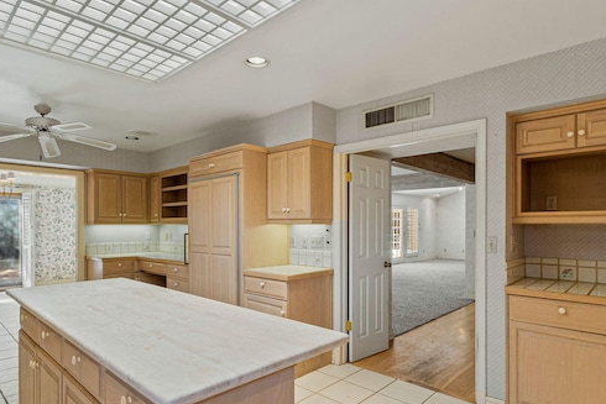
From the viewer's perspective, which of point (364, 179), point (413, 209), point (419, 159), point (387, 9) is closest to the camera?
point (387, 9)

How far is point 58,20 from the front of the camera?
2153mm

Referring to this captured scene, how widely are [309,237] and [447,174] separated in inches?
123

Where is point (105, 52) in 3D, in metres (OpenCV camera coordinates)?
(-1.37, -1.04, 2.59)

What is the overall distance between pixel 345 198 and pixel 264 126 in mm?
1220

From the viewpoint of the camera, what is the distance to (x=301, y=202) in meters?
3.60

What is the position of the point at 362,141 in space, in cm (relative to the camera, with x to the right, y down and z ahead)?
(58, -58, 360)

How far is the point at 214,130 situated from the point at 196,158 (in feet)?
1.88

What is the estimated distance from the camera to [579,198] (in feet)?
9.33

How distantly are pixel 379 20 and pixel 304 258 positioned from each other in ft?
8.22

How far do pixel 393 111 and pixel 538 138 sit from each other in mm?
1164

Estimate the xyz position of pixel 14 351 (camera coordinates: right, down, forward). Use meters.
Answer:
(-3.14, 1.63, 4.04)

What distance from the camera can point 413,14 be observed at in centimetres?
209

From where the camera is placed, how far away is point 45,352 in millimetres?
1943

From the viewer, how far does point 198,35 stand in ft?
7.69

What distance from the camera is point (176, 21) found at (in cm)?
218

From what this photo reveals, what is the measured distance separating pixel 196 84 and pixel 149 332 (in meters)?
2.24

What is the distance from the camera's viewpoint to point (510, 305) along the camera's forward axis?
2.62m

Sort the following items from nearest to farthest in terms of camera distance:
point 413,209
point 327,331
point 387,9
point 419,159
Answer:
point 327,331, point 387,9, point 419,159, point 413,209

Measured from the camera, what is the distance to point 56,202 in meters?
8.20

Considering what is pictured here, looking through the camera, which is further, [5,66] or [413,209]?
[413,209]

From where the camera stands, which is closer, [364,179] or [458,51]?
[458,51]

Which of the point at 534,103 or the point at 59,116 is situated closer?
the point at 534,103
